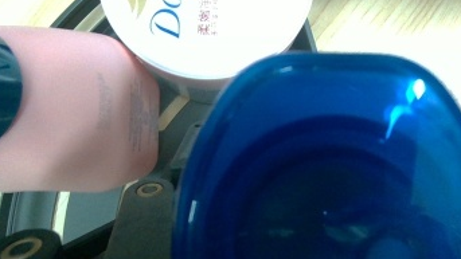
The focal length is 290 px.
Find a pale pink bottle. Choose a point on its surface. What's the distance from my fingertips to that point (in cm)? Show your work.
Where the fingertips would meet: at (269, 152), depth ≈ 11.4 cm
Pale pink bottle: at (77, 144), depth ≈ 10.3 cm
Forward = object depth - fingertip depth = 10.3 - 11.4 = -1.1 cm
Right of the fingertips ≈ -6.9 cm
Down from the fingertips ≈ -0.4 cm
Total distance = √(forward² + right² + down²) = √((-1.1)² + (-6.9)² + (-0.4)²) = 7.0 cm
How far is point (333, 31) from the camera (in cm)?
20.5
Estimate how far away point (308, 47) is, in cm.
16.6
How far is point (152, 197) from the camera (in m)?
0.074
